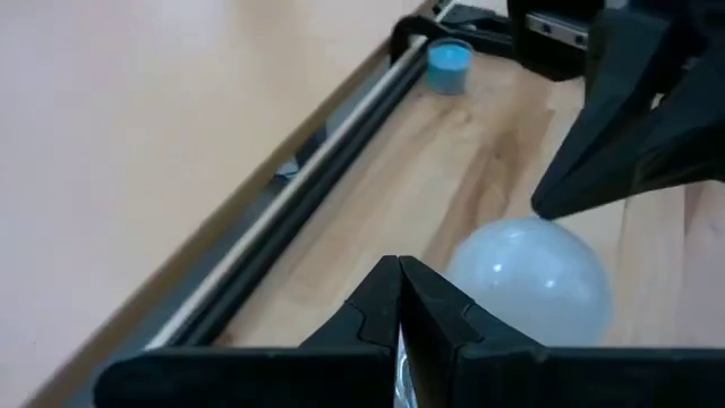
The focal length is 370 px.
depth of the small blue round cap at (450, 64)
a) 29 centimetres b) 59 centimetres c) 41 centimetres d) 20 centimetres
c

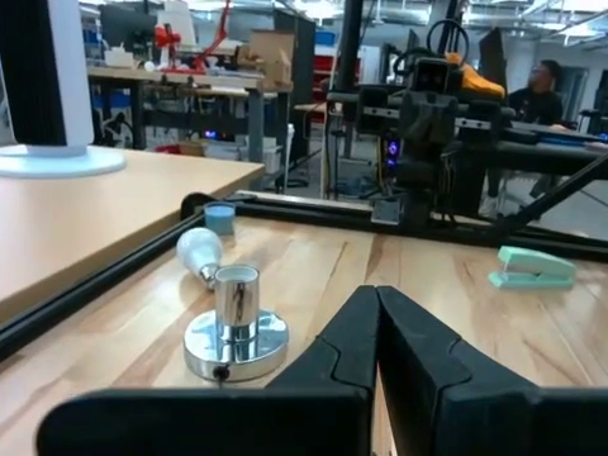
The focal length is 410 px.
depth of the socket at (234, 332)
a) 37 centimetres b) 19 centimetres c) 10 centimetres
a

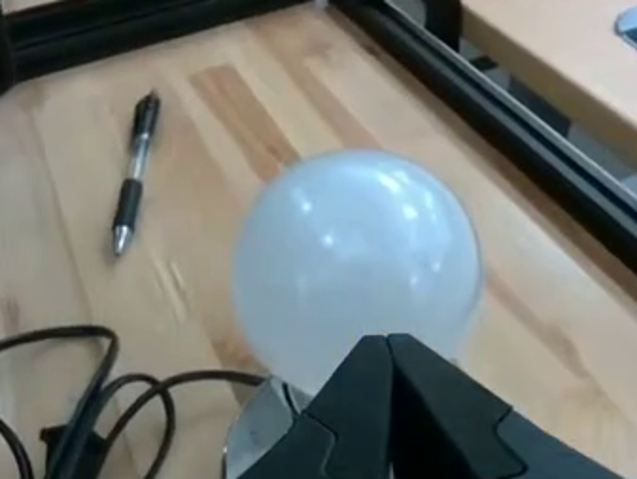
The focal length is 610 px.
depth of the lightbulb at (356, 269)
a) 12 centimetres b) 41 centimetres c) 22 centimetres
a

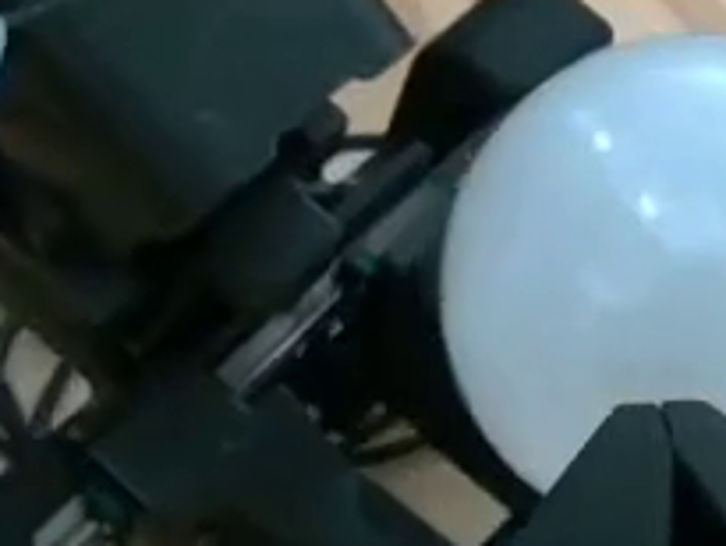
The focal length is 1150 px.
depth of point (384, 182)
a) 22 centimetres b) 72 centimetres c) 39 centimetres d) 130 centimetres
a

